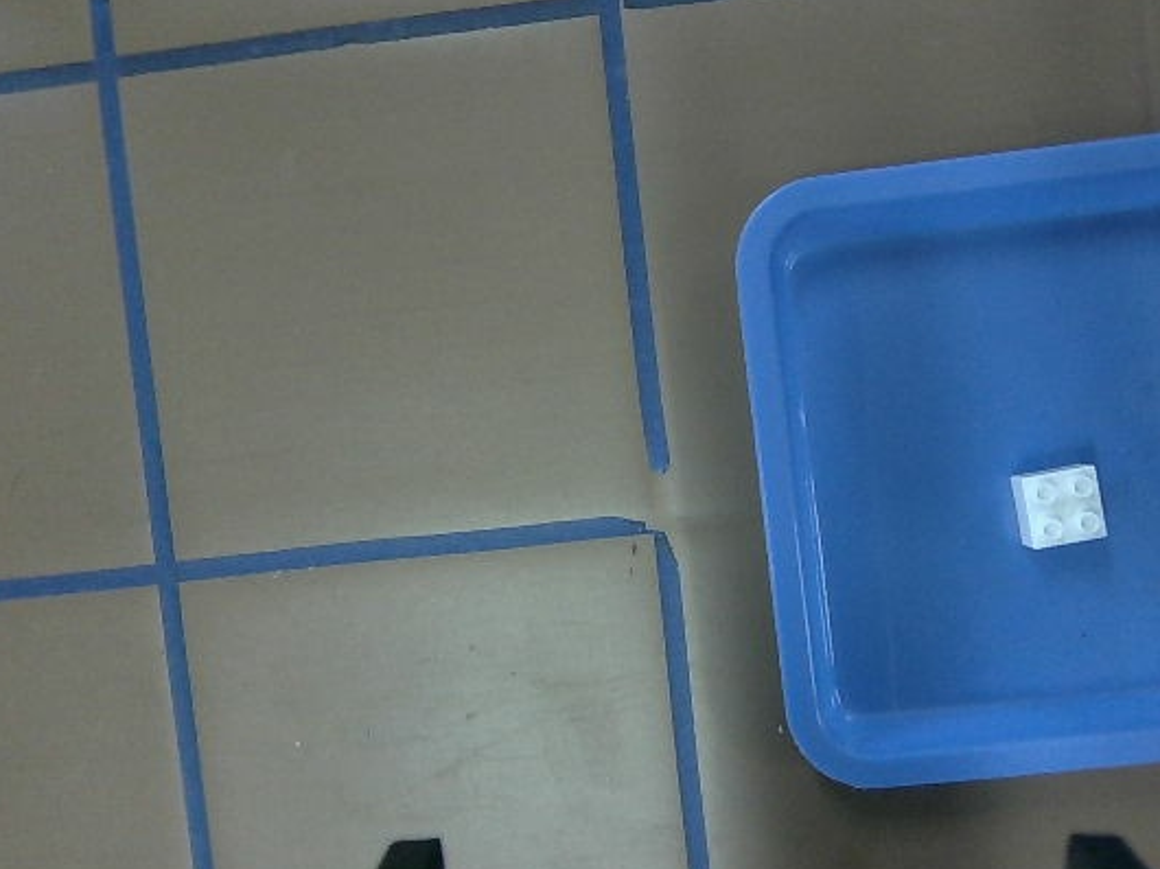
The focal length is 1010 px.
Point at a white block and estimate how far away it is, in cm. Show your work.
Location: (1058, 502)
Edges: (1016, 514), (1102, 499)
Span in the image = √((1102 - 1016)² + (514 - 499)²) = 87 px
Physical span ≈ 3.7 cm
Distance = focal length × physical span / span in the image = 1010 × 3.7 / 87 = 43.0 cm
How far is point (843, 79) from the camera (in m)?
0.456
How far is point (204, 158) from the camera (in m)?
0.474
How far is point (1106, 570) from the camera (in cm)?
45.6
